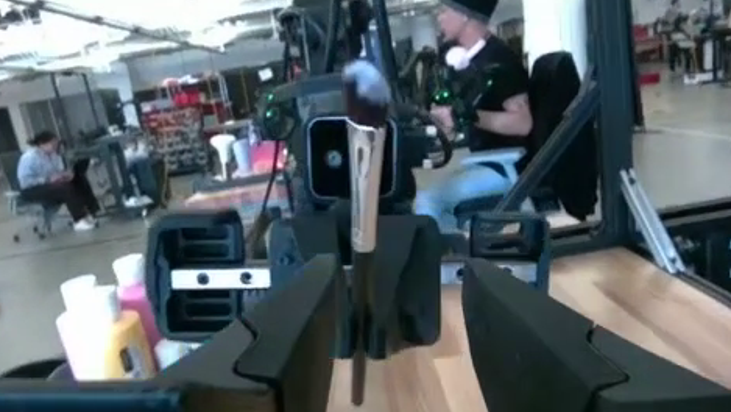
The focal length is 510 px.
As far as I can tell, the point at [267, 202] is 1.70 m from the camera.
From the lens, the point at [440, 380] is about 0.49 m away.
Measured from the camera, the point at [176, 24] is 4.73 m away.
The scene depth at the point at [262, 150] is 2.23 m.
The distance between the lens and the point at [83, 94] is 4.82 m.
